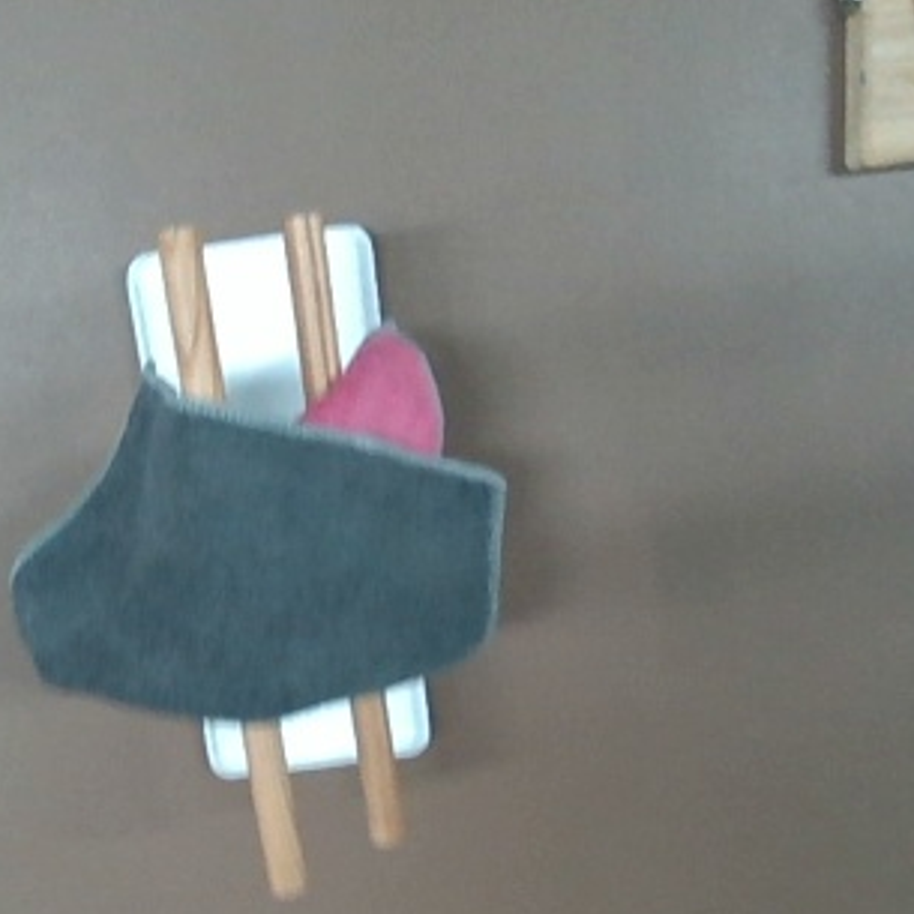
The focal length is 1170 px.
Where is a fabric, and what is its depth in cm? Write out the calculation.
Position in the image: (250, 567)
Edge pixels: (65, 520), (487, 637)
Size in the image = √((487 - 65)² + (637 - 520)²) = 438 px
Actual size ≈ 16.3 cm
Depth = focal length × actual size / size in the image = 1170 × 16.3 / 438 = 43.5 cm
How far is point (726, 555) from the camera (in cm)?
53.8
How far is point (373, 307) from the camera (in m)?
0.50
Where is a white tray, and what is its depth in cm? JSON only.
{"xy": [250, 298], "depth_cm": 49.7}
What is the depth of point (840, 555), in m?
0.54
